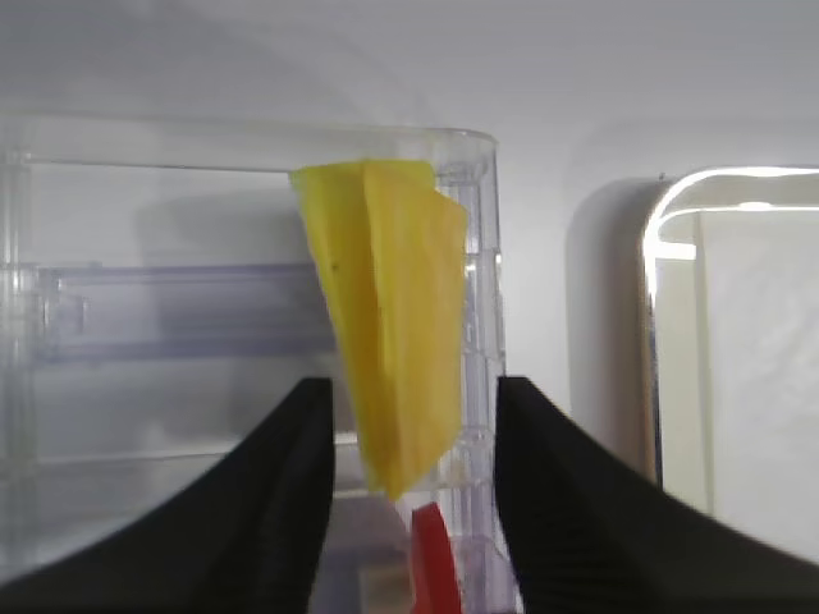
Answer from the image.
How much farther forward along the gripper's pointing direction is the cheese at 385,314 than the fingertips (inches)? Approximately 1.7 inches
